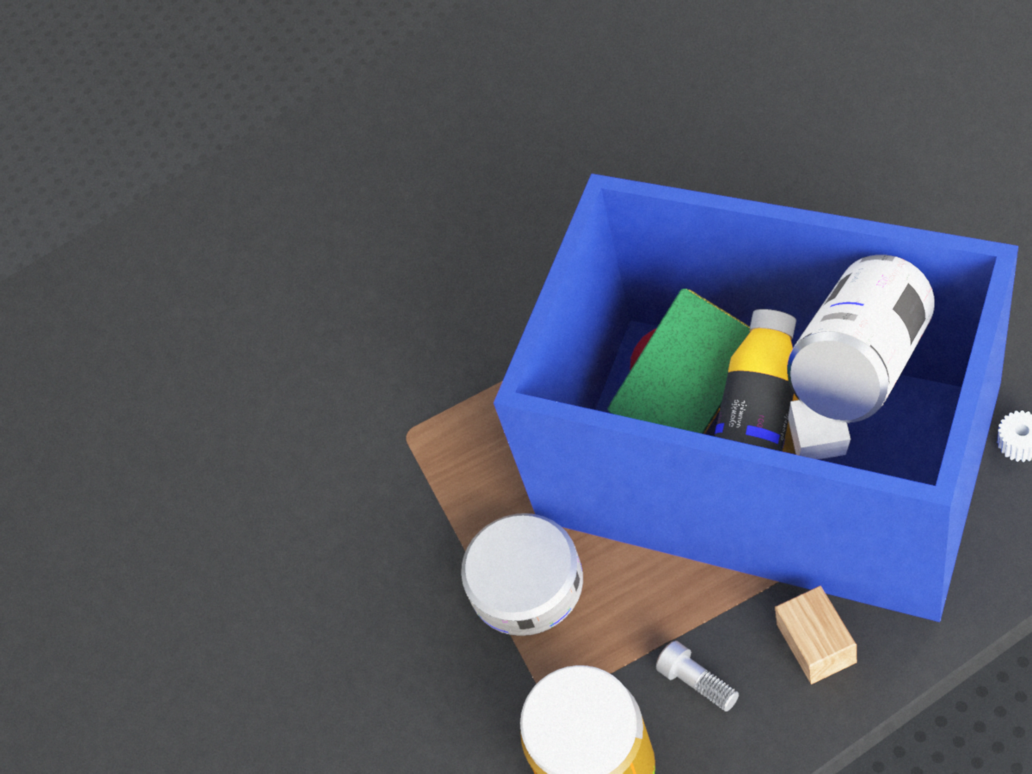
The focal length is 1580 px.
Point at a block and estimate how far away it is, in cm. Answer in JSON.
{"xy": [816, 433], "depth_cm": 103.8}
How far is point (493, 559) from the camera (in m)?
1.14
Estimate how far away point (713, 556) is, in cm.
113.2
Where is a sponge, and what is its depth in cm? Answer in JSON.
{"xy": [682, 366], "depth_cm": 112.4}
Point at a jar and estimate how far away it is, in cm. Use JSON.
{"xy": [584, 726], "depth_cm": 99.7}
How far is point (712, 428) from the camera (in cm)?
120.1
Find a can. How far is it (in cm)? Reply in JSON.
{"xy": [522, 574], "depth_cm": 112.9}
